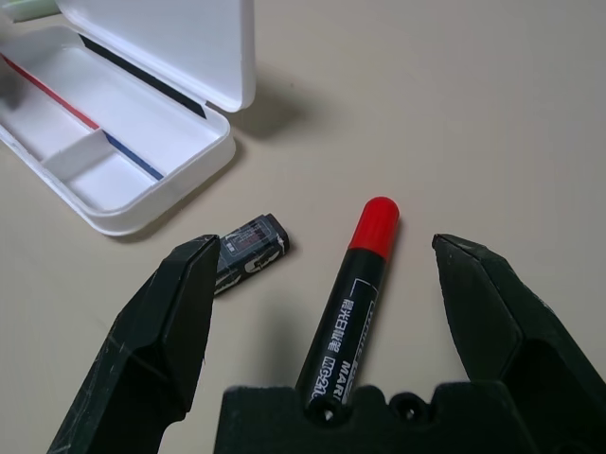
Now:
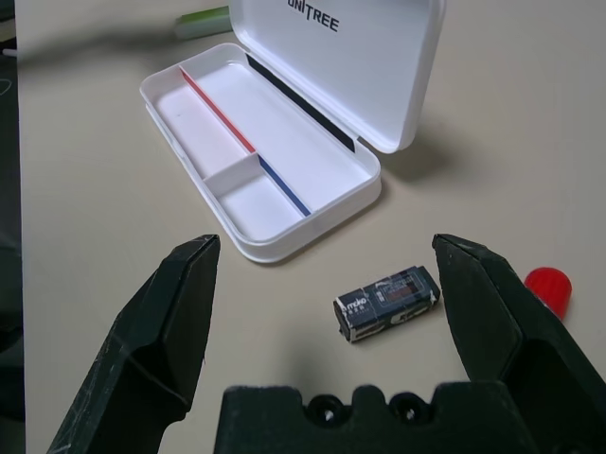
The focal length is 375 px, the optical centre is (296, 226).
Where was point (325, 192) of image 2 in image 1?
[177, 160]
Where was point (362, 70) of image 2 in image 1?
[193, 33]
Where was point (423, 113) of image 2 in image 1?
[272, 77]
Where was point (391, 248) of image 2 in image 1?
[245, 203]
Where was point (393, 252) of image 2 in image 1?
[247, 207]
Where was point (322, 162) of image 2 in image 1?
[174, 131]
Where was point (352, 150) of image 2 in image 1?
[202, 115]
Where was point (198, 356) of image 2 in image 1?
on the gripper
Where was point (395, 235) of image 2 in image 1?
[248, 192]
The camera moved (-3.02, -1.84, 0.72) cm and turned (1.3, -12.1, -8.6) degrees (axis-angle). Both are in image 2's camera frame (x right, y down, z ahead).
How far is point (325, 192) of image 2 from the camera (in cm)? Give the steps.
Match in image 1: (177, 160)
Lens distortion: small
Without the rotation = (177, 160) rotated by (-1.3, 12.1, 8.6) degrees = (270, 161)
Parallax in x = 270 − 325 = -55 px
Pixels from centre = 270 − 296 = -26 px
Depth = (focal length × move right − pixels from centre × move ahead) ÷ parallax = (375 × (-3.02) − (-26) × 0.72) ÷ (-55) = (-1132.5 − (-18.72)) ÷ (-55) = -1113.78 ÷ (-55) = 20.3 cm
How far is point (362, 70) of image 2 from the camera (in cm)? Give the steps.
Match in image 1: (193, 33)
Lens distortion: small
Without the rotation = (193, 33) rotated by (-1.3, 12.1, 8.6) degrees = (303, 42)
Parallax in x = 303 − 362 = -59 px
Pixels from centre = 303 − 296 = 7 px
Depth = (focal length × move right − pixels from centre × move ahead) ÷ parallax = (375 × (-3.02) − 7 × 0.72) ÷ (-59) = (-1132.5 − 5.04) ÷ (-59) = -1137.54 ÷ (-59) = 19.3 cm
